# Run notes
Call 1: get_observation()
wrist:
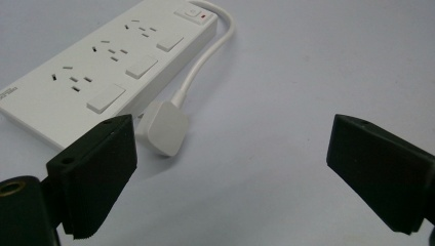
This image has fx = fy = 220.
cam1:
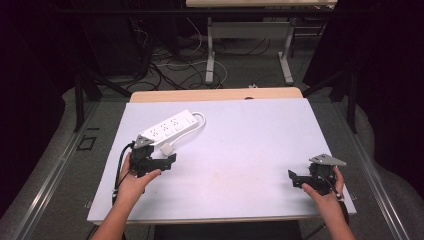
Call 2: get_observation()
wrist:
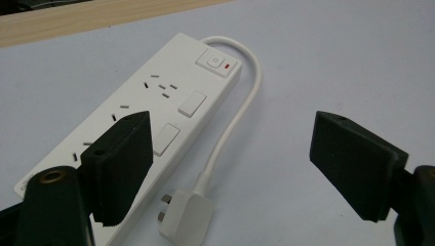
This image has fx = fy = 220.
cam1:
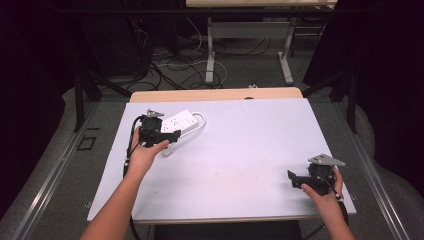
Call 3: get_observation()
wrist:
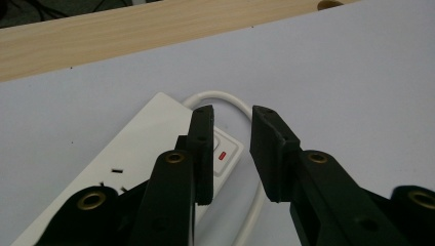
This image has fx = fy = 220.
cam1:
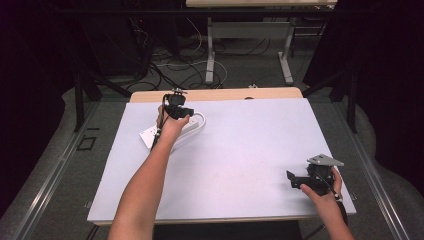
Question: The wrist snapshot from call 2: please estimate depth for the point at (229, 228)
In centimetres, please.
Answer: approximately 18.2 cm

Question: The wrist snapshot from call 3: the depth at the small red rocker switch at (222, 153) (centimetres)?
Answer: approximately 16.4 cm

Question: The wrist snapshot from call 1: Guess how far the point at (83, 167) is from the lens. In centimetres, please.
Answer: approximately 6.4 cm

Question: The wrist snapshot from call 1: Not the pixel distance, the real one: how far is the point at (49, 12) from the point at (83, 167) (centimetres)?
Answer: approximately 29.3 cm

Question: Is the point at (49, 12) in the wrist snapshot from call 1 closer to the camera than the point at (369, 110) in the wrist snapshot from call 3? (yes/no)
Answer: no

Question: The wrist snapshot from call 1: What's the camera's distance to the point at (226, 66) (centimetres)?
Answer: approximately 25.1 cm

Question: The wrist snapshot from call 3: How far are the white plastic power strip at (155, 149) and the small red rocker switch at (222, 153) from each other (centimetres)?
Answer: approximately 5.0 cm

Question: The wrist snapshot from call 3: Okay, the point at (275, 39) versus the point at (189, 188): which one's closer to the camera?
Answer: the point at (189, 188)

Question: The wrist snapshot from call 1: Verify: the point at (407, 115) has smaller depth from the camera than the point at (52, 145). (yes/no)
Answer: no

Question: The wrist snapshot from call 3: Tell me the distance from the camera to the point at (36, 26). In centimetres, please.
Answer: approximately 25.0 cm

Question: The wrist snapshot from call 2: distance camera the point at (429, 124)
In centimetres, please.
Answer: approximately 24.7 cm

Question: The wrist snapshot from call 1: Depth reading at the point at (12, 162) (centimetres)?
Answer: approximately 16.5 cm

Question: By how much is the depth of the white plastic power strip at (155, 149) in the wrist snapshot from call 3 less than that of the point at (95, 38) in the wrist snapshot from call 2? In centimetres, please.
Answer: 11.3 cm

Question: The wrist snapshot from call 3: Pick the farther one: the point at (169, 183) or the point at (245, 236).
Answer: the point at (245, 236)

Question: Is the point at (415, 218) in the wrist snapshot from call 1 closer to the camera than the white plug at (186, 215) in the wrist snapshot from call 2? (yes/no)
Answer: yes

